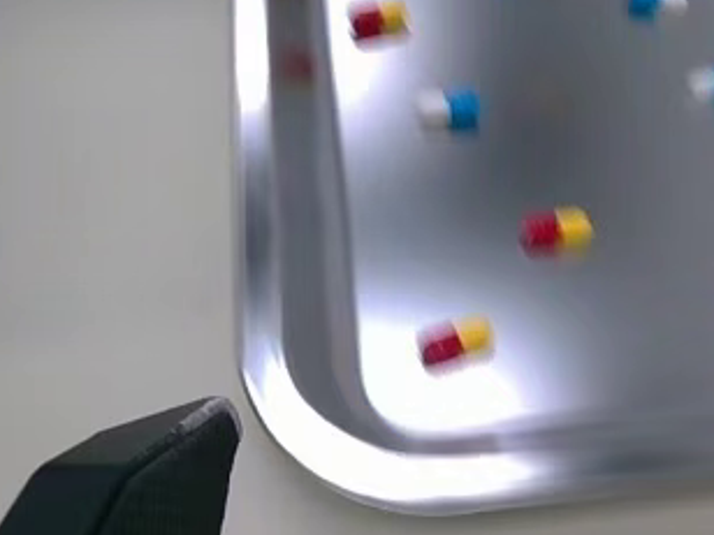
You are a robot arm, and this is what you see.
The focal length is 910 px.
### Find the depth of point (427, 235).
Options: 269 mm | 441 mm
269 mm

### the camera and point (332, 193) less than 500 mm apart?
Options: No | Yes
Yes

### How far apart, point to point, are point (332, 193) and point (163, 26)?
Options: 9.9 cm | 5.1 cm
9.9 cm

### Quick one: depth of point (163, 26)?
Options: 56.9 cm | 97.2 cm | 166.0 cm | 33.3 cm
33.3 cm

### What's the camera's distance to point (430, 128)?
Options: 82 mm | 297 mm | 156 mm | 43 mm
297 mm

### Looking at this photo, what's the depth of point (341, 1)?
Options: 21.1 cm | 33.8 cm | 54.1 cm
33.8 cm

